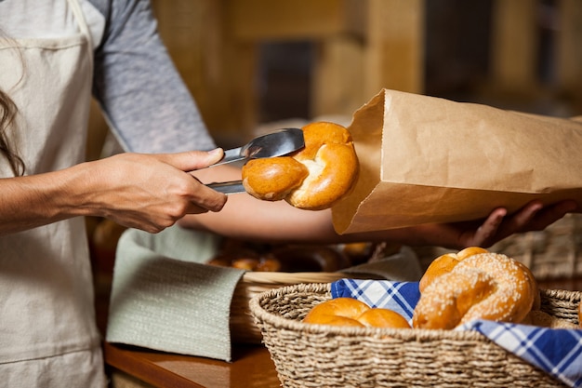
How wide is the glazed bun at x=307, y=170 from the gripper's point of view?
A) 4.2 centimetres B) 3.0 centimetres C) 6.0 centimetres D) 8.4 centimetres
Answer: D
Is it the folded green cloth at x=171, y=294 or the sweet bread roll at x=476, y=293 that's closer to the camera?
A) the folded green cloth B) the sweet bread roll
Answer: B
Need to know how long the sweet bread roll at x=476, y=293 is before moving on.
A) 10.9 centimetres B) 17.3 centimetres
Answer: A
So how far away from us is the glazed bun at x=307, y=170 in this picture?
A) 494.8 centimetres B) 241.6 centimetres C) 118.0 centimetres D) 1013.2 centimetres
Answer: C
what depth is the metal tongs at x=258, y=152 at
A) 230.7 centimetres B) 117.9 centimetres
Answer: B
